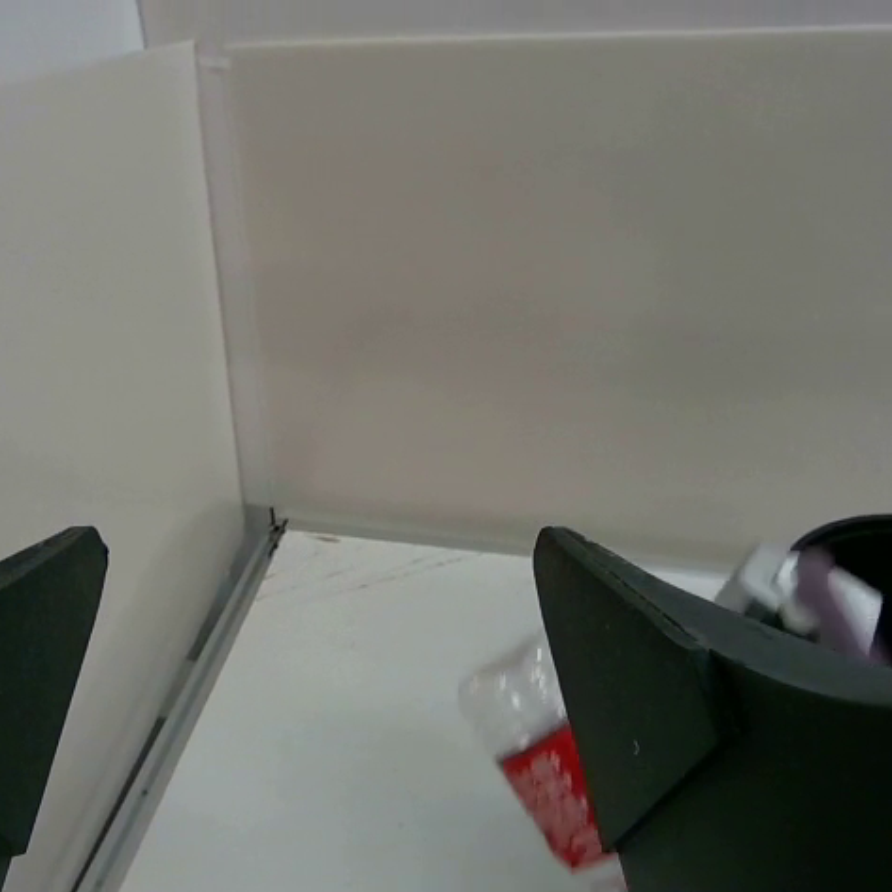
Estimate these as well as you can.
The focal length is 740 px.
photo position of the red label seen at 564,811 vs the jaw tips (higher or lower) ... lower
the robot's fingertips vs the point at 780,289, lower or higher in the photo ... lower
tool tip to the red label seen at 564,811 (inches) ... 9.9
